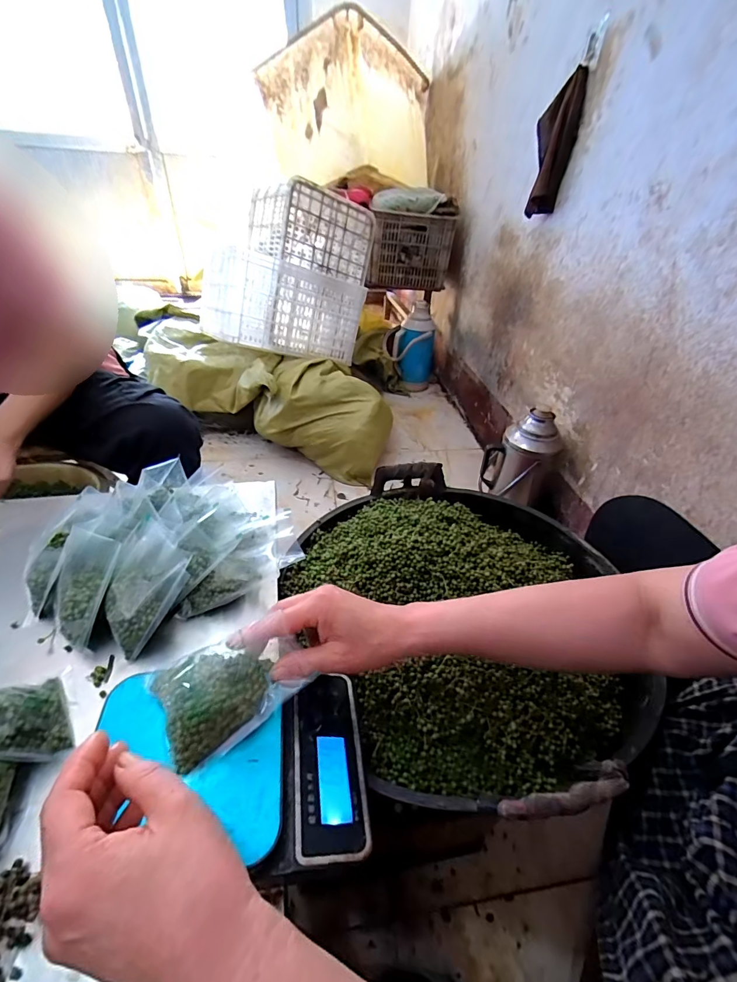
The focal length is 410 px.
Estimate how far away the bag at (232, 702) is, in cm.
33.9
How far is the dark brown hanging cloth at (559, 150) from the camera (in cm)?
105.5
